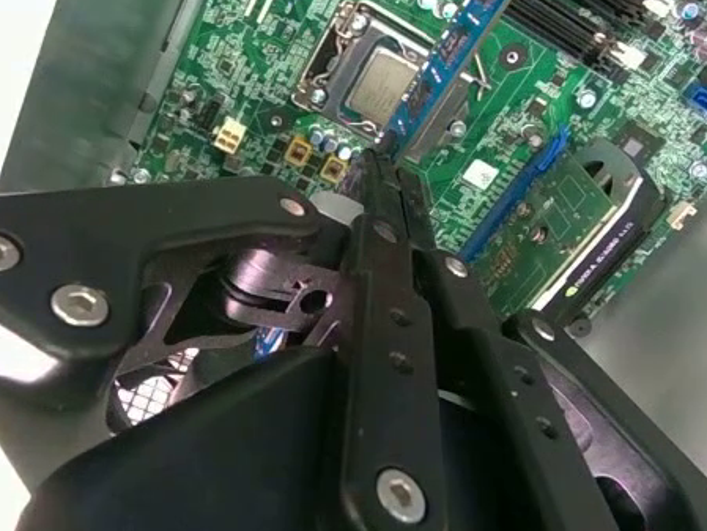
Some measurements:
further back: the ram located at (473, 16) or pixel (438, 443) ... The ram located at (473, 16).
